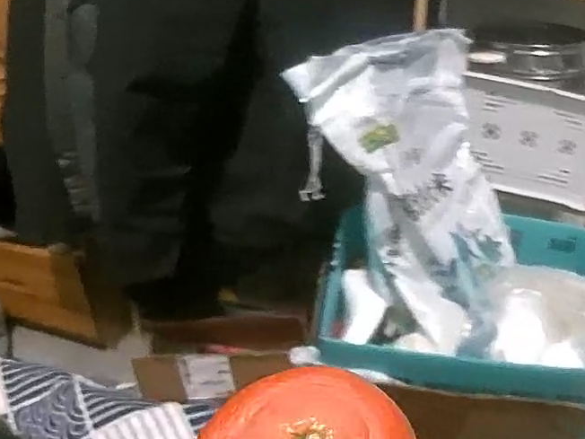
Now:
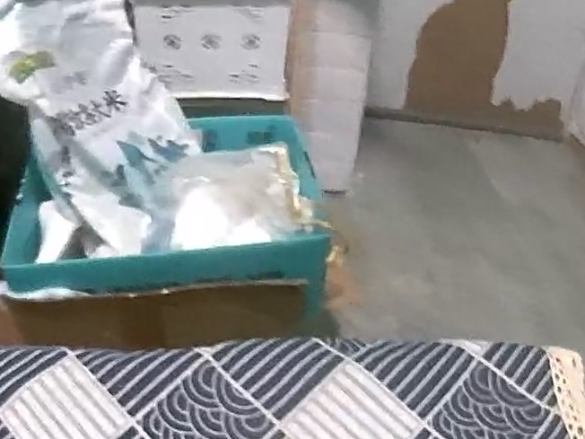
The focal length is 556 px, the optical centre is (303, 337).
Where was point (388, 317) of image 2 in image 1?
out of view
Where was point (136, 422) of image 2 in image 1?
out of view
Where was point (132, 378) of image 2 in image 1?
out of view
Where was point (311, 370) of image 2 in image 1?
out of view
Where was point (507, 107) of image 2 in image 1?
out of view
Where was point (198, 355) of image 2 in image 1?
out of view
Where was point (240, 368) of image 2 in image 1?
out of view
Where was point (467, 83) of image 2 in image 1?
out of view
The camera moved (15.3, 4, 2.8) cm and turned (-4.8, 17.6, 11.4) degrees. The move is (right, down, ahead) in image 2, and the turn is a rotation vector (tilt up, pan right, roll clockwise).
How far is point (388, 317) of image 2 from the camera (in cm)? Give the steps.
Match in image 1: out of view, so can't triangulate
Depth by eye ≈ 102.2 cm
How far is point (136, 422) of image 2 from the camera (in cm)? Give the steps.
Match in image 1: out of view, so can't triangulate
Depth by eye ≈ 38.1 cm
